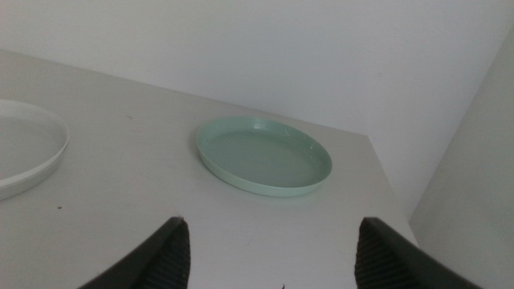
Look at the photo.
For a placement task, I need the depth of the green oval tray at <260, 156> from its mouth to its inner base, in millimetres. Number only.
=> 16
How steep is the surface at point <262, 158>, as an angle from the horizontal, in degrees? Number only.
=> 0
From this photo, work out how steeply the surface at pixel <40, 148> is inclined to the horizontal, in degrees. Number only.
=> 1
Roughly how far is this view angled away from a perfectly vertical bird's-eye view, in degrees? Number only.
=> 63
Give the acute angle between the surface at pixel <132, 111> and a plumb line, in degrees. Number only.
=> 90
